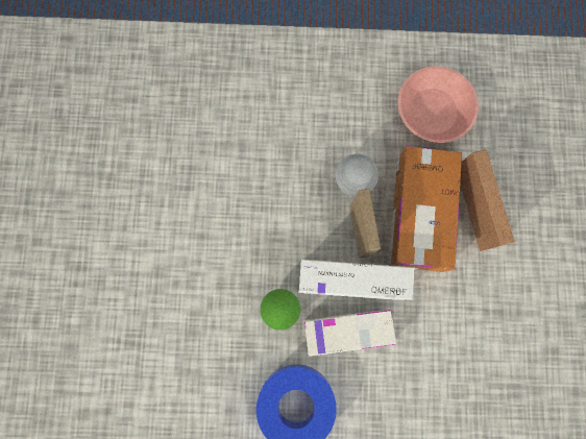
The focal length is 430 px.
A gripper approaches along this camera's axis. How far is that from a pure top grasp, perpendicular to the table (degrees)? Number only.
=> 11
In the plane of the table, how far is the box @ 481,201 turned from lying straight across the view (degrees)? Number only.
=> 77
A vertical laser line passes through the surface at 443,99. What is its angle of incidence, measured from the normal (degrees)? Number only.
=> 1
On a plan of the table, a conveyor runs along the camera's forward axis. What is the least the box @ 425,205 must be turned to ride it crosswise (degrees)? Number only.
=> 83
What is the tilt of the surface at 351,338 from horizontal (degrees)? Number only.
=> 0
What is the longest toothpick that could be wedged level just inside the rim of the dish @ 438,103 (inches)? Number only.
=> 3
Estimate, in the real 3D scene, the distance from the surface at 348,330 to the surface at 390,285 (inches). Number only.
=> 2
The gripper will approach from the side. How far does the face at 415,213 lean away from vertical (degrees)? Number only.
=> 90
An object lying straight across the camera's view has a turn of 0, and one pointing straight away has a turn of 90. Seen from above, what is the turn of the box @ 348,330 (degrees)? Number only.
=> 7
